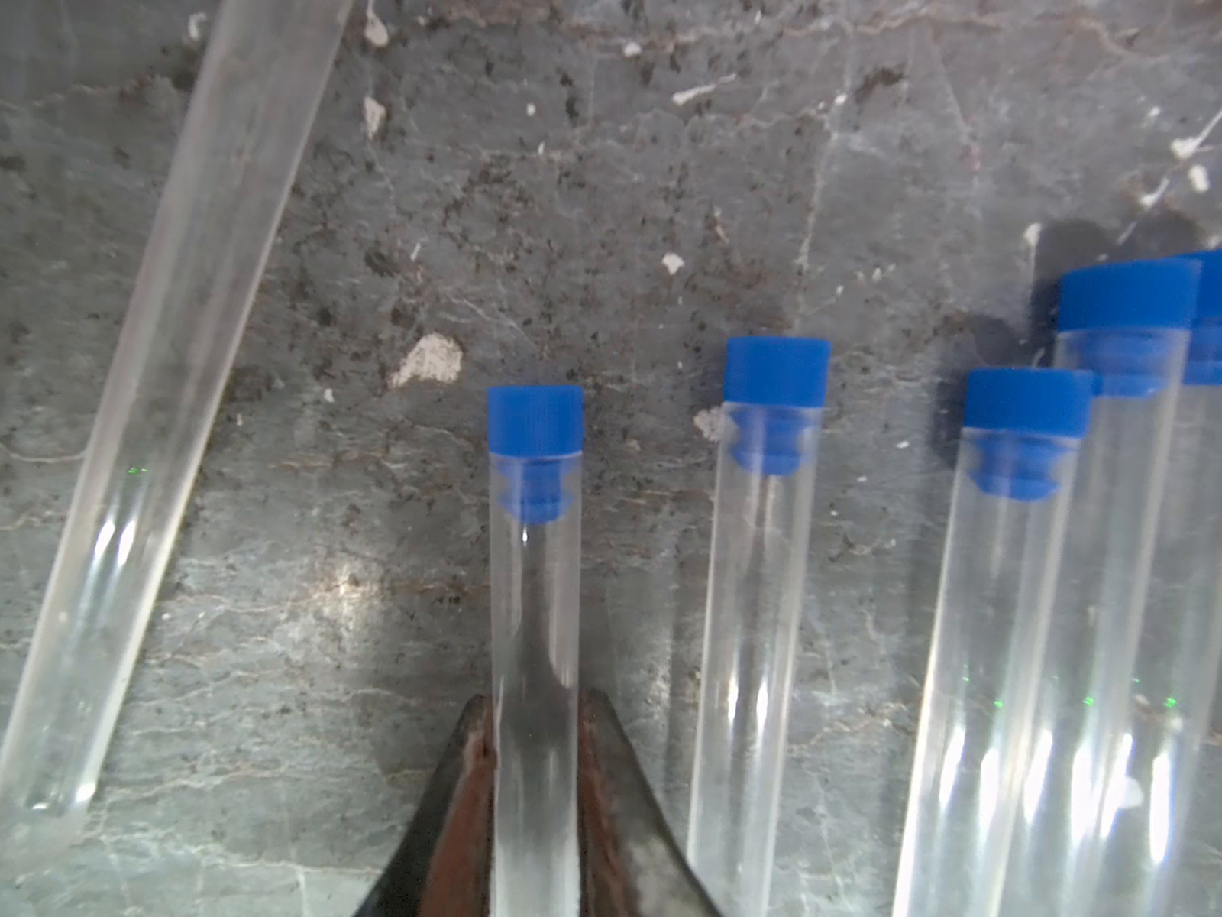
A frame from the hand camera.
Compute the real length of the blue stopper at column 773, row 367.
The maximum extent of the blue stopper at column 773, row 367 is roughly 1.6 cm.
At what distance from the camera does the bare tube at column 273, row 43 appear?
Measured from the camera, the bare tube at column 273, row 43 is 8.3 cm away.
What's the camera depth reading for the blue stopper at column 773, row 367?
The depth of the blue stopper at column 773, row 367 is 8.0 cm.
